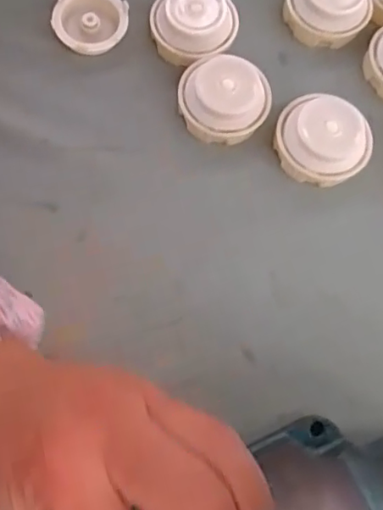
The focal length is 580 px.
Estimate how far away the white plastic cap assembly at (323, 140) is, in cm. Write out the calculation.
Edges: (273, 141), (373, 141)
Actual span ≈ 6.8 cm
Apparent span = 373 - 273 = 100 px
Depth = focal length * actual span / apparent span = 580 * 6.8 / 100 = 39.4 cm
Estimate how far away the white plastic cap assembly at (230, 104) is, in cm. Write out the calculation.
Edges: (177, 99), (271, 99)
Actual span ≈ 6.5 cm
Apparent span = 271 - 177 = 94 px
Depth = focal length * actual span / apparent span = 580 * 6.5 / 94 = 40.1 cm
